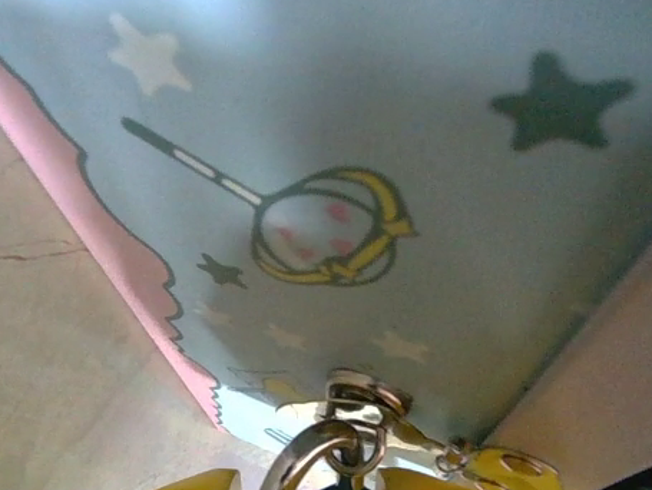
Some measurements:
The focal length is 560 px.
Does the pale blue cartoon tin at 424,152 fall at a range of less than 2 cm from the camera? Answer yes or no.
no
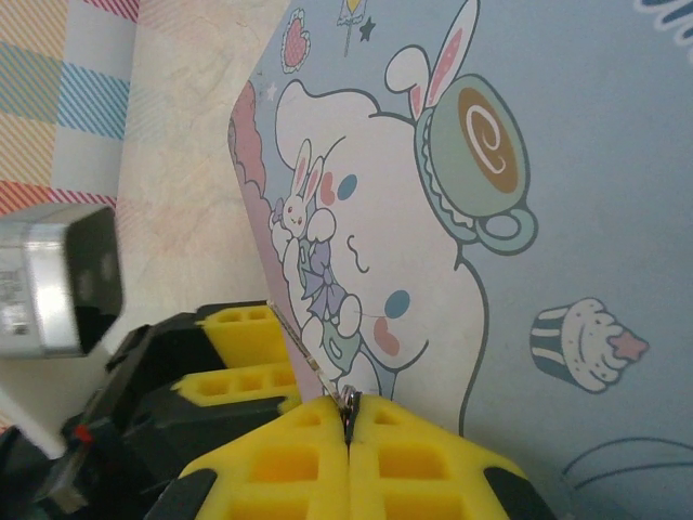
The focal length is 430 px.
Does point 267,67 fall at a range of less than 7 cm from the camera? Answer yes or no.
no
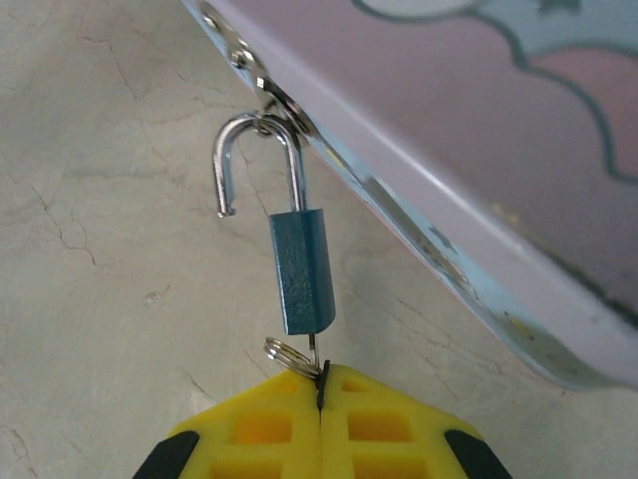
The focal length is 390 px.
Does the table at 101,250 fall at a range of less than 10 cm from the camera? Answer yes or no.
no
